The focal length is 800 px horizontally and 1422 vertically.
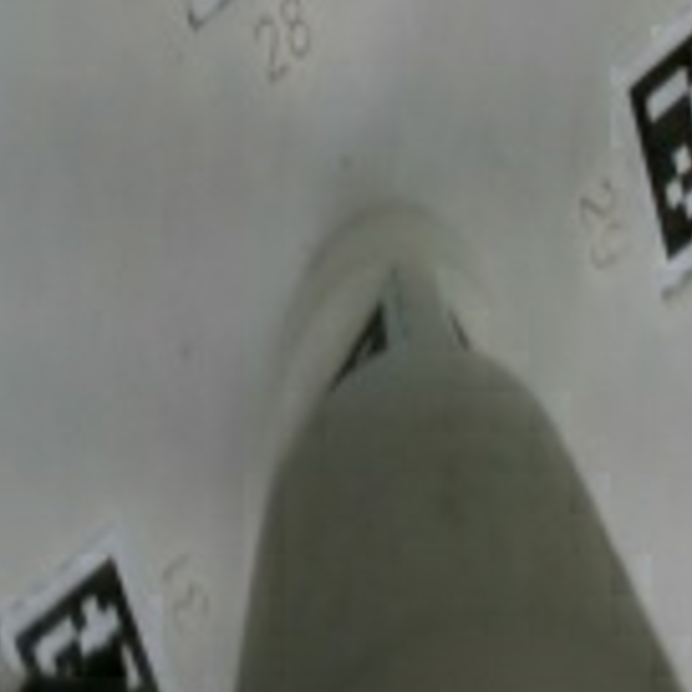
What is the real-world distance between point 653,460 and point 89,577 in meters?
0.108

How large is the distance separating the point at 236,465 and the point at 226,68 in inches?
1.62

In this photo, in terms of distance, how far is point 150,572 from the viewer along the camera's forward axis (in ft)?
0.511

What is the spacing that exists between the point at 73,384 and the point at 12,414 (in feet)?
0.036

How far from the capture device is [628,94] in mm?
143

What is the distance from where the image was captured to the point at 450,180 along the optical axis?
145 mm

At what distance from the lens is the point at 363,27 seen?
5.58 inches

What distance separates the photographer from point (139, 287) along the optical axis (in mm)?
148

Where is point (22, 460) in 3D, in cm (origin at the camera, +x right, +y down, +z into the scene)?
(-5.8, 1.2, 15.2)

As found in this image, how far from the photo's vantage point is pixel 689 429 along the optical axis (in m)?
0.152

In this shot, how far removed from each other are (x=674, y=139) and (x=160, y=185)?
3.68 inches

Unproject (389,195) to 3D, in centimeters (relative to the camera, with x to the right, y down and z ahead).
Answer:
(0.8, -1.5, 14.6)

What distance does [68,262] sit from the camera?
0.147 m

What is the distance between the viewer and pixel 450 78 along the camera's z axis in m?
0.143

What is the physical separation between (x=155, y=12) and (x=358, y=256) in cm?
4.2

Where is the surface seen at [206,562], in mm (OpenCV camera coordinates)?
(-26, 23, 155)

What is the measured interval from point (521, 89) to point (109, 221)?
0.246 ft

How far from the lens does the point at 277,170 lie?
0.145 m
